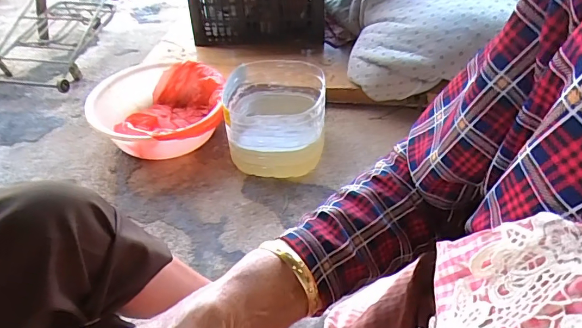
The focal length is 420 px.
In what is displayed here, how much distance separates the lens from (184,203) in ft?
3.326

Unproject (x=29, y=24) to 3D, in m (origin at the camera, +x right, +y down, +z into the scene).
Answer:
(-1.005, -0.534, 1.608)

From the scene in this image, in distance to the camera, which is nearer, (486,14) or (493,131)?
(493,131)

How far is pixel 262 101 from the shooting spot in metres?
1.171

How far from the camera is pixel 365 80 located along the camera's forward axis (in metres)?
1.187

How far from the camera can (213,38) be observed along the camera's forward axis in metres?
1.478

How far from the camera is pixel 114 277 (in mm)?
490

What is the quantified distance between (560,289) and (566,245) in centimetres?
2.2

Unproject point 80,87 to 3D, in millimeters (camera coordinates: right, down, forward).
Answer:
(-717, -259, 1421)

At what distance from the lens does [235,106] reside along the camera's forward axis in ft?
3.638

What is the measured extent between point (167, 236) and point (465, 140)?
77.9cm

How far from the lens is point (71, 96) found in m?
1.389

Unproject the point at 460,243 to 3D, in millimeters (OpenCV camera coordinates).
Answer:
(106, 50, 259)

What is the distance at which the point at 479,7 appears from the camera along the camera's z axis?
1099 millimetres

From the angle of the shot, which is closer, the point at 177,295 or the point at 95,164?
the point at 177,295

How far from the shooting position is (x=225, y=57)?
1401 millimetres

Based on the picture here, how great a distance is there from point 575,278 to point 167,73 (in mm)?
1206

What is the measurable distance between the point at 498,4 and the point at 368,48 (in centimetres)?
34.7

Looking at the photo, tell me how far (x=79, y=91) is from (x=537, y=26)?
1463 millimetres

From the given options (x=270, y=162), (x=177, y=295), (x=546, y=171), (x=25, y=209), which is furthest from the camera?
(x=270, y=162)

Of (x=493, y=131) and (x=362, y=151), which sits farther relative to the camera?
(x=362, y=151)

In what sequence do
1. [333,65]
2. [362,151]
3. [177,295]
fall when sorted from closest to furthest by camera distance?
[177,295] < [362,151] < [333,65]

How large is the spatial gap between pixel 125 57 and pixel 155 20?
0.354 meters
